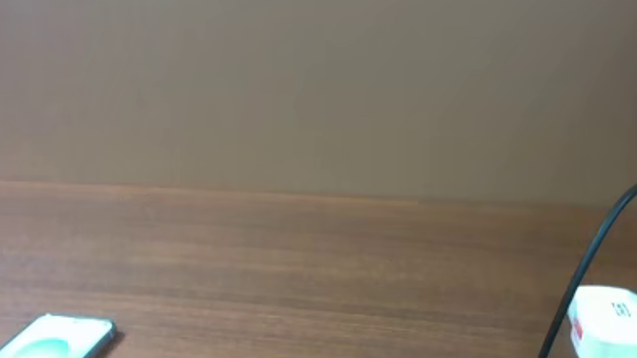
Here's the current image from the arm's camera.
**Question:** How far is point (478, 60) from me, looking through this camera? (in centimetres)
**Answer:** 56.9

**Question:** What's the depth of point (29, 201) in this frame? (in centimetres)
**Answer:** 66.7

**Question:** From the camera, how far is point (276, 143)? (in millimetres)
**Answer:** 649

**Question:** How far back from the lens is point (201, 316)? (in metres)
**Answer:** 0.432

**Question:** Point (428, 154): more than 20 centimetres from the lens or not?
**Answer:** Yes.

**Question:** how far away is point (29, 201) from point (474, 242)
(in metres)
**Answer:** 0.531

